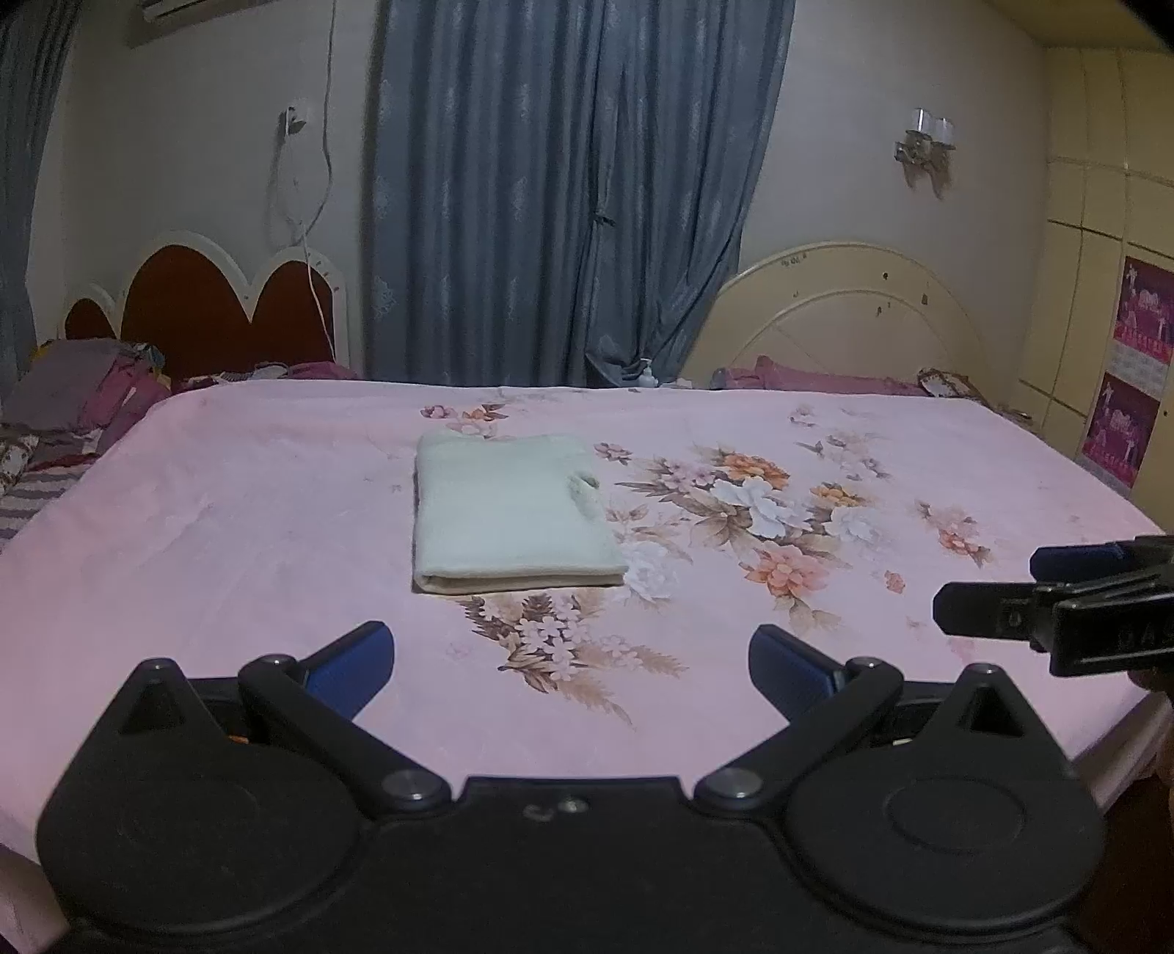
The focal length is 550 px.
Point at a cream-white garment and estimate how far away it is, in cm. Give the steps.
Pixel: (507, 514)
Opposite edges: (416, 511), (603, 515)
Apparent size = √((603 − 416)² + (515 − 511)²) = 187 px
Physical size ≈ 19.1 cm
Distance = focal length × physical size / apparent size = 550 × 19.1 / 187 = 56.2 cm
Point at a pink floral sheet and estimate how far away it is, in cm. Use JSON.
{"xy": [246, 525], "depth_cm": 51.9}
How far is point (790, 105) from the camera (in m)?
1.62
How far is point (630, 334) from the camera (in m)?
1.99
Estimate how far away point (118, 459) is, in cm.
57.3
